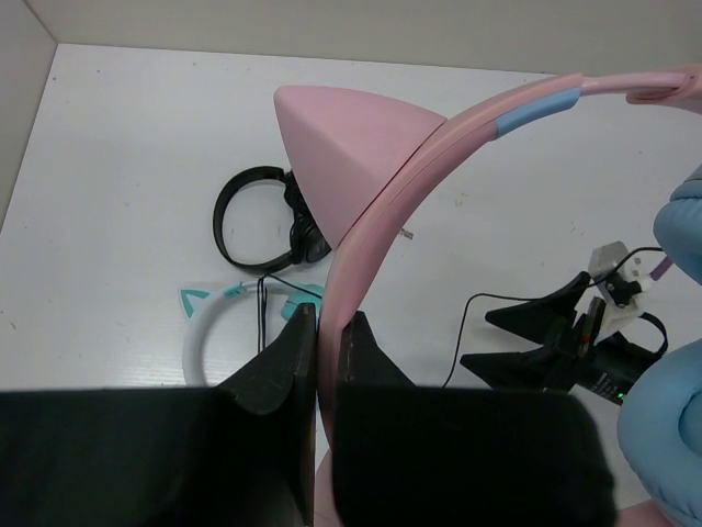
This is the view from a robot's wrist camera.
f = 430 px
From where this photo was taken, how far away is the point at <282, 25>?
Roughly 0.647m.
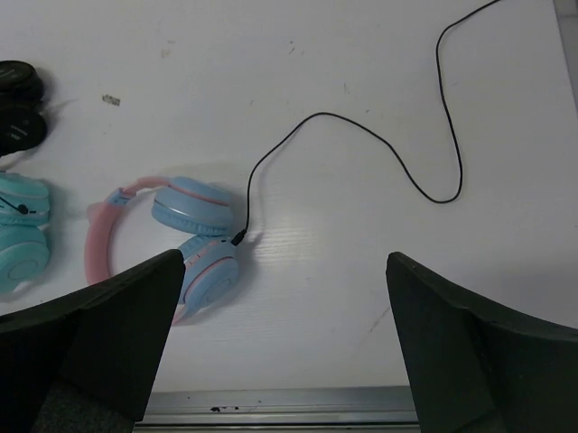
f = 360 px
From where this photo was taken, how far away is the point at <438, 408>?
Roughly 0.095m.
